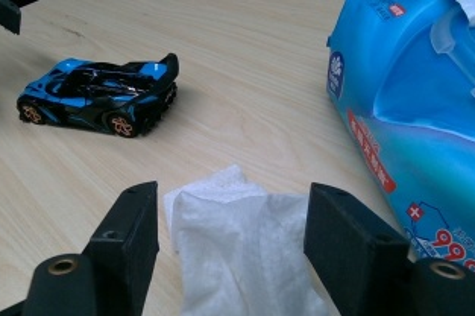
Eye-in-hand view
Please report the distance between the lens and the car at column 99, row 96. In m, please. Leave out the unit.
0.246
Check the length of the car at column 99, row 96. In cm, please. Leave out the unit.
13.0
